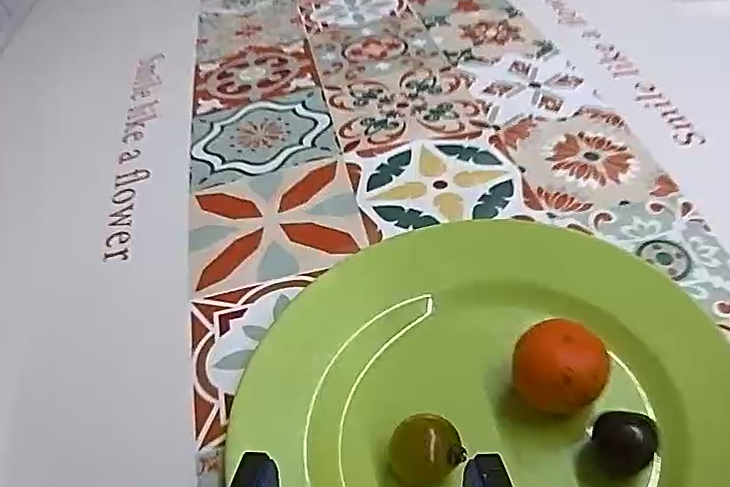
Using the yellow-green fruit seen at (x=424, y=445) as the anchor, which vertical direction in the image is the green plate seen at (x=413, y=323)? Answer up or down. up
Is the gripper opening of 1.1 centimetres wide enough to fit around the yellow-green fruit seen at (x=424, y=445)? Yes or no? No
